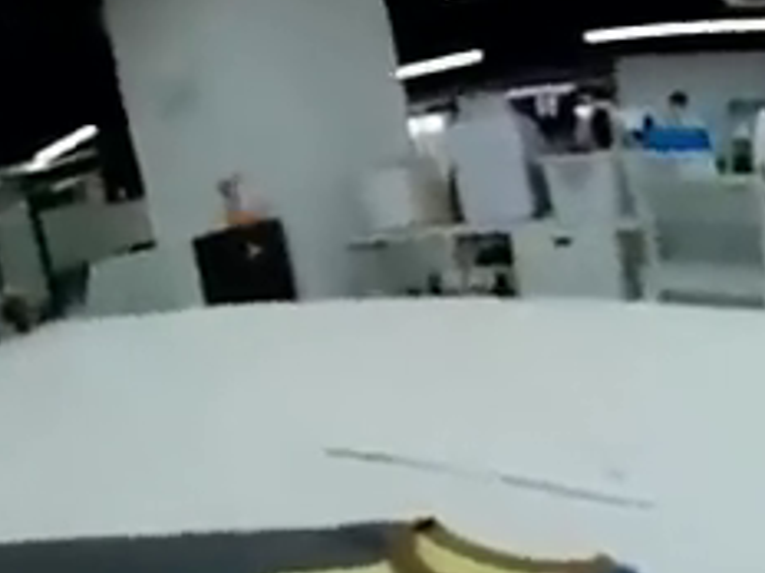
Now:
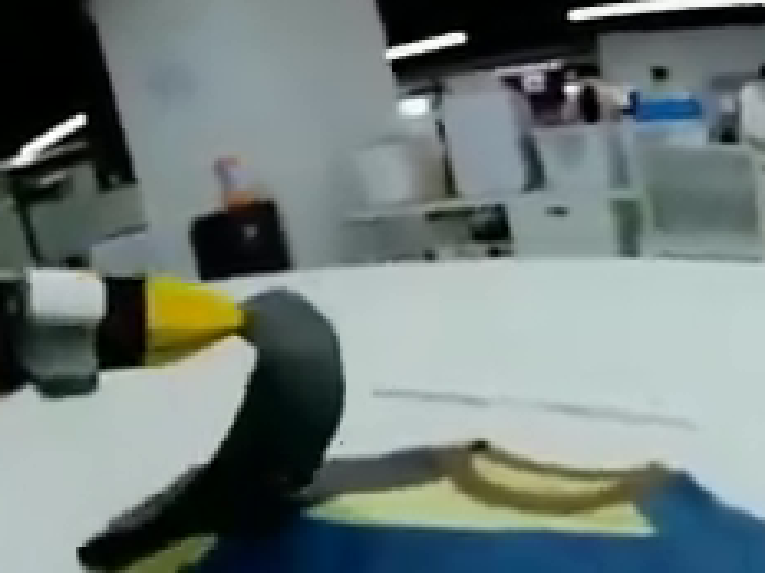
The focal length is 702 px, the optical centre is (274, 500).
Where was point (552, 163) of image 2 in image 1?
[558, 191]
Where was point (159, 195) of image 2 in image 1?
[165, 211]
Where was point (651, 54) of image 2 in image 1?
[667, 77]
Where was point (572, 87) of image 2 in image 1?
[584, 110]
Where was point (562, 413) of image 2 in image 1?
[522, 487]
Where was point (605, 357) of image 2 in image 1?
[578, 421]
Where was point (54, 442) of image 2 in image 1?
[26, 485]
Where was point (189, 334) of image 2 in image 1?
moved
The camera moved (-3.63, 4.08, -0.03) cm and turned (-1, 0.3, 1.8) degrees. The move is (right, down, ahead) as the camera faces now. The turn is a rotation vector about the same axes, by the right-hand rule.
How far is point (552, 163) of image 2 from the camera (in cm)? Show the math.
In image 1: (558, 191)
Lens distortion: too large to triangulate
Depth ≈ 216.1 cm
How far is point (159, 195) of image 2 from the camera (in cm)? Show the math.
In image 1: (165, 211)
Lens distortion: too large to triangulate
Depth ≈ 329.5 cm
